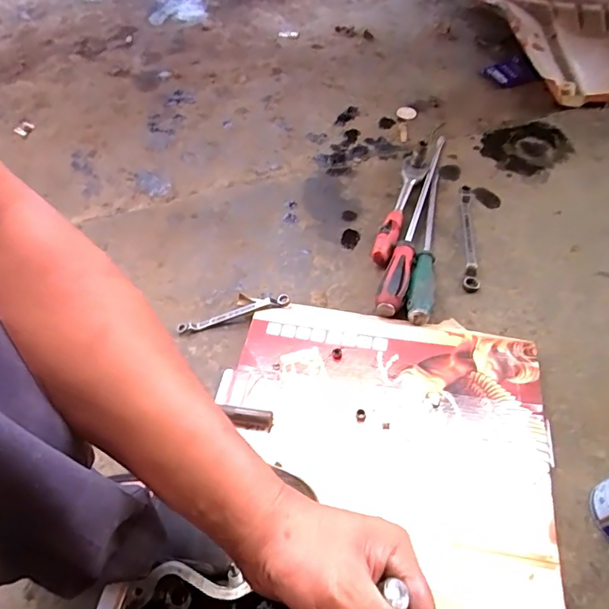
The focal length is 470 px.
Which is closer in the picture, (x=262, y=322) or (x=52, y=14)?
(x=262, y=322)

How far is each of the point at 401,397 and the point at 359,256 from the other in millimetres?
225

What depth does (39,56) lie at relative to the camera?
3.449 feet

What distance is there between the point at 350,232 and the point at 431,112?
41.5 cm

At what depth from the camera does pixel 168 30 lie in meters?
1.122

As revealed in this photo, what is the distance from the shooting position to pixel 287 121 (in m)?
0.898

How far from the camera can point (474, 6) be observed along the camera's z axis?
126.2 centimetres

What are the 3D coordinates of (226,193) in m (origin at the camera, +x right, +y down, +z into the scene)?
(-0.128, -0.181, 0.771)

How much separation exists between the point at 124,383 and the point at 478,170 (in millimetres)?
693

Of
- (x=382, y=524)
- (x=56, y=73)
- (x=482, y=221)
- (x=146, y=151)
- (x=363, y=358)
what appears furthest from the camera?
(x=56, y=73)

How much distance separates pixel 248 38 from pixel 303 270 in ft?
2.343

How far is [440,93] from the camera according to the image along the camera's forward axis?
0.976m

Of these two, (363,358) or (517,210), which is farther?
(517,210)

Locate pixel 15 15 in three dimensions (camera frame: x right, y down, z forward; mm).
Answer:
(-710, -708, 1162)

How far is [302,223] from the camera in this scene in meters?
0.708

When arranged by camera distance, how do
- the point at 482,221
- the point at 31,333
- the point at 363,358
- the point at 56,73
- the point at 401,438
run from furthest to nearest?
the point at 56,73 > the point at 482,221 > the point at 363,358 > the point at 401,438 > the point at 31,333

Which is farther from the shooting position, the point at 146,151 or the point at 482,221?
the point at 146,151

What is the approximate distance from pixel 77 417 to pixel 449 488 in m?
0.349

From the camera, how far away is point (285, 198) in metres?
0.745

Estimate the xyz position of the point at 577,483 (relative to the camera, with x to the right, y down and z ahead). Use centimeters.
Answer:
(26.9, 17.6, 46.7)

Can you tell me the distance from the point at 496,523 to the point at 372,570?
0.750ft

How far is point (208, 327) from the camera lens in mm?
596

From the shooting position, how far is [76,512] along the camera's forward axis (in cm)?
23.8
